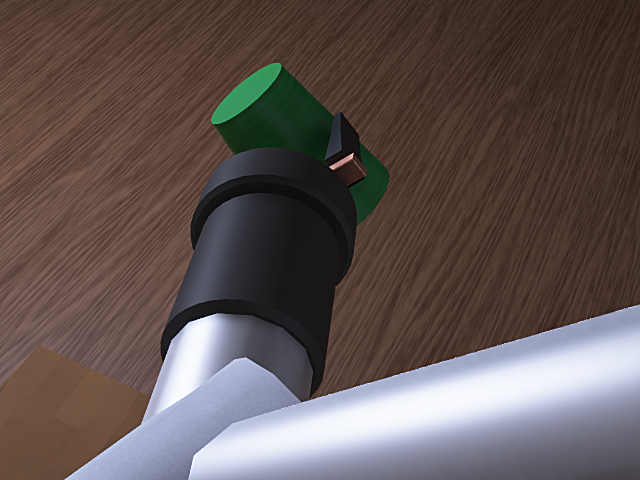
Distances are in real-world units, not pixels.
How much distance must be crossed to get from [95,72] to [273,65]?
251.1cm

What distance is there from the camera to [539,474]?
15.6 cm

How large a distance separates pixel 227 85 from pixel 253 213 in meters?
2.42

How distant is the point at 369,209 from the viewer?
422 mm

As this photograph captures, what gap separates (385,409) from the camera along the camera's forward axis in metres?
0.19

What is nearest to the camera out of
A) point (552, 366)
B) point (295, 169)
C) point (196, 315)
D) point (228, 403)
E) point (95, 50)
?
point (552, 366)

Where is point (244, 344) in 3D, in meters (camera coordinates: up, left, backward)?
(-0.038, 0.027, -0.272)

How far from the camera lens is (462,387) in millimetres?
175

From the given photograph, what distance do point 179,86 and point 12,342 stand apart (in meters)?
1.13

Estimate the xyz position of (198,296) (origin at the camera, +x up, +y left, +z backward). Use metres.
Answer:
(-0.022, 0.047, -0.292)

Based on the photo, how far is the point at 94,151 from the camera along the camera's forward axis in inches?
96.14

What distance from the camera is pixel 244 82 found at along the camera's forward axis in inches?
17.02

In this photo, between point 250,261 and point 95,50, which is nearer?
point 250,261

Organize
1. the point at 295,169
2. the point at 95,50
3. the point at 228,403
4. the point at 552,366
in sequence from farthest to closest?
1. the point at 95,50
2. the point at 295,169
3. the point at 228,403
4. the point at 552,366

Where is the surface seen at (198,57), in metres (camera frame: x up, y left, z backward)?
(0.675, 0.449, -2.795)

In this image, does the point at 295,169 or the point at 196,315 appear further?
the point at 295,169

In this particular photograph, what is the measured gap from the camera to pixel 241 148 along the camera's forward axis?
40.8 centimetres

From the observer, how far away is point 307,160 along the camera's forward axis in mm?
356

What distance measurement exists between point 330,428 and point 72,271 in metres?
2.02

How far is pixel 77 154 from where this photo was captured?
2.43 m

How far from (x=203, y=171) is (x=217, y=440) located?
2179 mm

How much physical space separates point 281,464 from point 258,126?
233 millimetres
